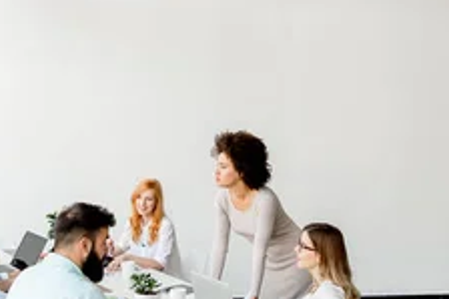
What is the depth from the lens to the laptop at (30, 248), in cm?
518.4
